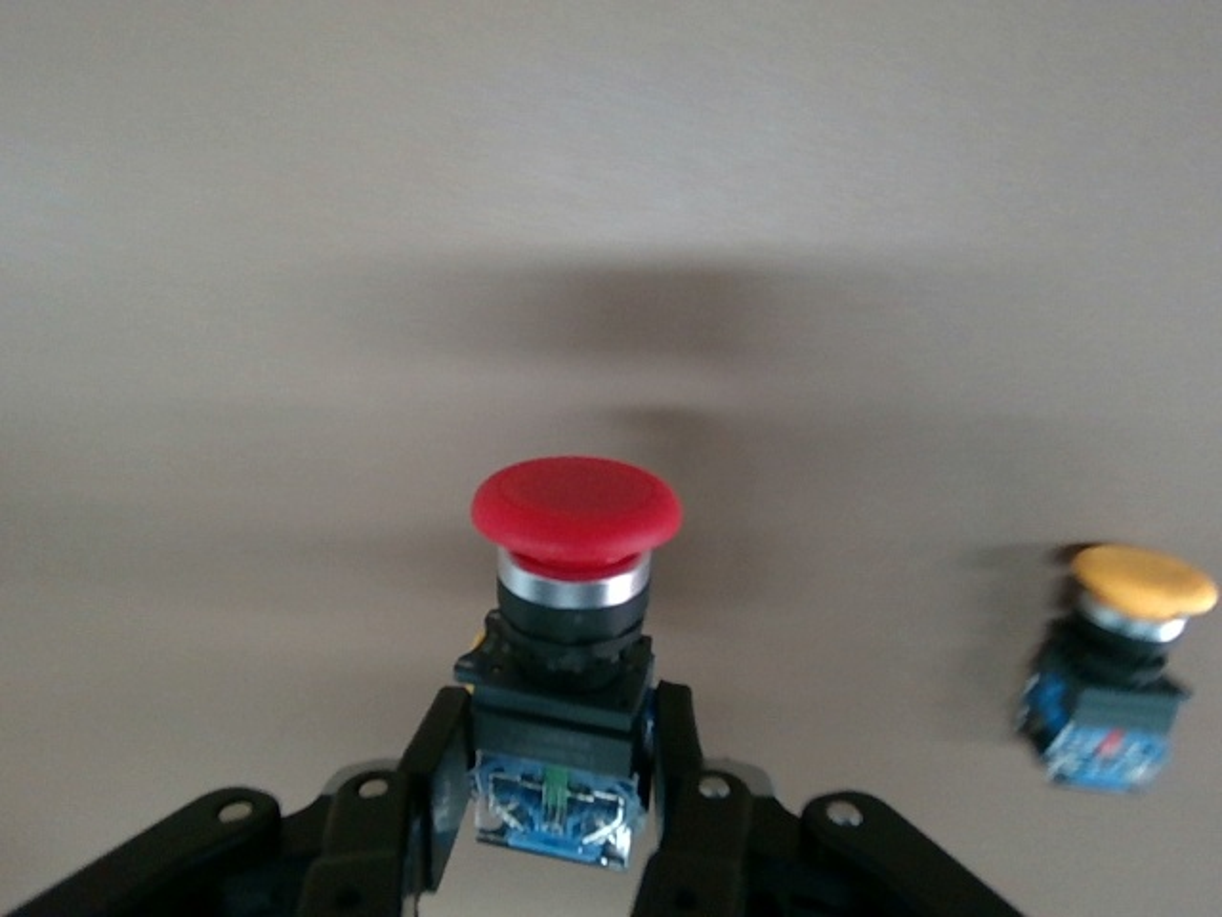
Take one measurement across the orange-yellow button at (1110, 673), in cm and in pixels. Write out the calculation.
True size ≈ 8.4 cm
Endpoints: (1078, 785), (1147, 550)
Size in pixels = √((1147 − 1078)² + (785 − 550)²) = 245 px
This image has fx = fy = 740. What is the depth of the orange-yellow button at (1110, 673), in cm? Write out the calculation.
Depth = focal length × true size ÷ size in pixels = 740 × 8.4 ÷ 245 = 25.4 cm
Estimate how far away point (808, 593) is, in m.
0.270
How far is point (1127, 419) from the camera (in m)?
0.244
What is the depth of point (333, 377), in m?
0.261
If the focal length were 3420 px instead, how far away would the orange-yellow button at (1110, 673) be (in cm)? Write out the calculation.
Depth = focal length × true size ÷ size in pixels = 3420 × 8.4 ÷ 245 = 117.3 cm
